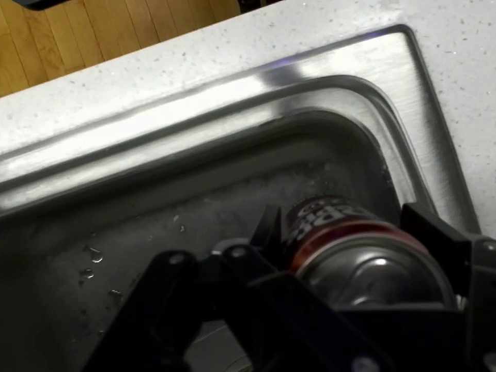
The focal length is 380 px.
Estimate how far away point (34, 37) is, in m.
1.205
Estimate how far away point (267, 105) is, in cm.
27.1
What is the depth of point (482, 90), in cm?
28.3
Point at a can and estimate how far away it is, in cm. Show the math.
Position in the image: (363, 264)
Edge pixels: (288, 250), (427, 251)
Apparent size = √((427 - 288)² + (251 - 250)²) = 139 px
Real size ≈ 4.5 cm
Depth = focal length × real size / apparent size = 380 × 4.5 / 139 = 12.3 cm
